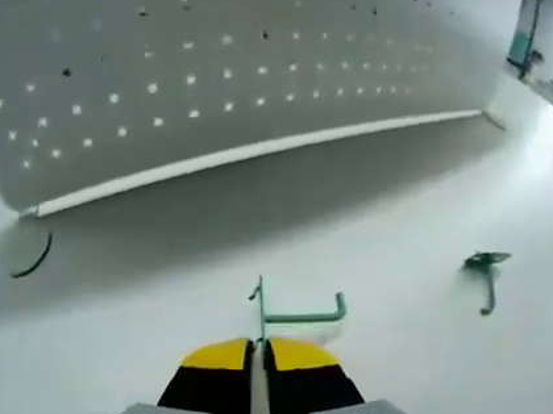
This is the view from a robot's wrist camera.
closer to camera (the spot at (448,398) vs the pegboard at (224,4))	the spot at (448,398)
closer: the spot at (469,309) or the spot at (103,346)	the spot at (103,346)
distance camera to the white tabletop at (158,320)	133 mm
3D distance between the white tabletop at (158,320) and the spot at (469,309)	196 mm
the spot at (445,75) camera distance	284 mm
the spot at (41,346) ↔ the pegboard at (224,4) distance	235 mm
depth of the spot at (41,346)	104 mm
